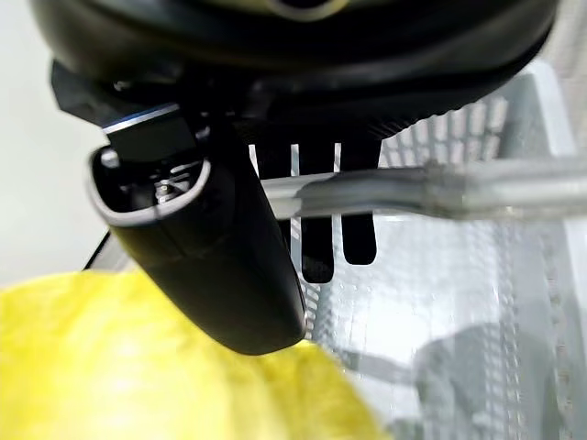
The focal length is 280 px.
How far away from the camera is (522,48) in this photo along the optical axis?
4.7 cm

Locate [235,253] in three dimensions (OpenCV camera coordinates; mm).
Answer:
(-13, 5, 61)

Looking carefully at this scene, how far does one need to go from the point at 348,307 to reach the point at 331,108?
13.90 inches

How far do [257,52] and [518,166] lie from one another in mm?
94

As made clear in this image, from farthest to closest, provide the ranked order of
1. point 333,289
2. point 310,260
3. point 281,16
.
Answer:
1. point 333,289
2. point 310,260
3. point 281,16

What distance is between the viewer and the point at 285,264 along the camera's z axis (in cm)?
7.7

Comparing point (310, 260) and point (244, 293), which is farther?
point (310, 260)

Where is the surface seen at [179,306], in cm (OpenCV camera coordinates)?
(-3.1, 2.1, 7.5)

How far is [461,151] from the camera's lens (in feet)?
0.986

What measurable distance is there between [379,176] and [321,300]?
0.314 metres

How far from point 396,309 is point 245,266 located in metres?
0.343

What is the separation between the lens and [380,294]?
37.5 centimetres

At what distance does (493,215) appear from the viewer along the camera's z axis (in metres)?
0.091

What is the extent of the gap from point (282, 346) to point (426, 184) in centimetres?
7.6

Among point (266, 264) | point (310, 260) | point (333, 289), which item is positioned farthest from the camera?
point (333, 289)

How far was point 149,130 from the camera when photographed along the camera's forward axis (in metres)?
0.049

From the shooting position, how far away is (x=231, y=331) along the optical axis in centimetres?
8.4

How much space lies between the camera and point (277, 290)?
0.251ft

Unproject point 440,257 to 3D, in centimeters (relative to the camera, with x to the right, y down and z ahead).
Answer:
(20.0, 3.8, 37.5)

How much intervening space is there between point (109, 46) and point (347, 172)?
79 mm

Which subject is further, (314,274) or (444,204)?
(314,274)

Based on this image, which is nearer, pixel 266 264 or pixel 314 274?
pixel 266 264

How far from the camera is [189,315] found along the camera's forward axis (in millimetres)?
78
